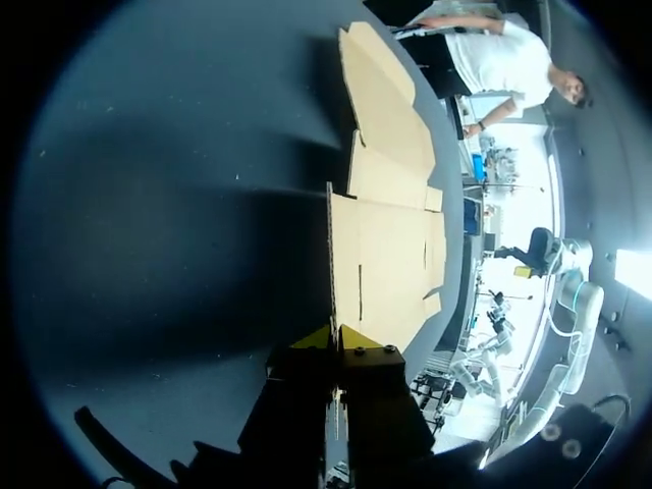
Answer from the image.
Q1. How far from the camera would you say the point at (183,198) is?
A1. I'd estimate 0.074 metres.

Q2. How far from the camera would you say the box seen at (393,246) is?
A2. I'd estimate 0.208 metres.

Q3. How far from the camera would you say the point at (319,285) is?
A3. I'd estimate 0.141 metres.

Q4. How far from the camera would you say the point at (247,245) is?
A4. I'd estimate 0.101 metres.

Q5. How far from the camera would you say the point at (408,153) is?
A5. I'd estimate 0.218 metres.

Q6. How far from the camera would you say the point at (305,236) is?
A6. I'd estimate 0.130 metres.

